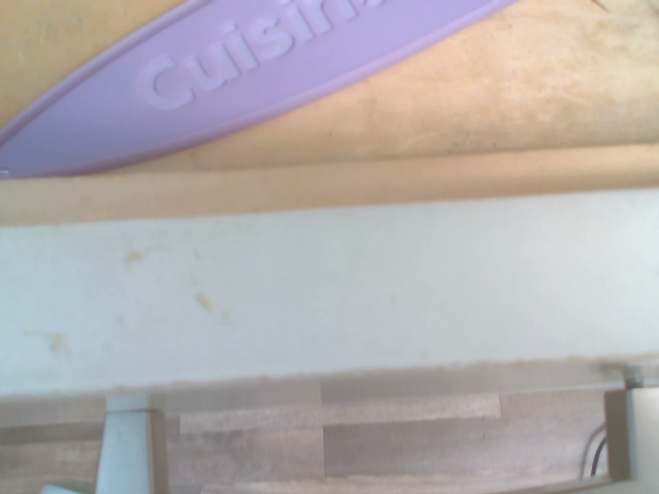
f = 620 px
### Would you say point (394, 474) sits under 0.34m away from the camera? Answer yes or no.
No.

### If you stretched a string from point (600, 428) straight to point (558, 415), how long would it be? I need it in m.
About 0.058m.

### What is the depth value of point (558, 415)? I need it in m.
About 0.858m.

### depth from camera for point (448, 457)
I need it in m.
About 0.843m.

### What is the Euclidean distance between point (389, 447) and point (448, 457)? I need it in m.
About 0.079m.

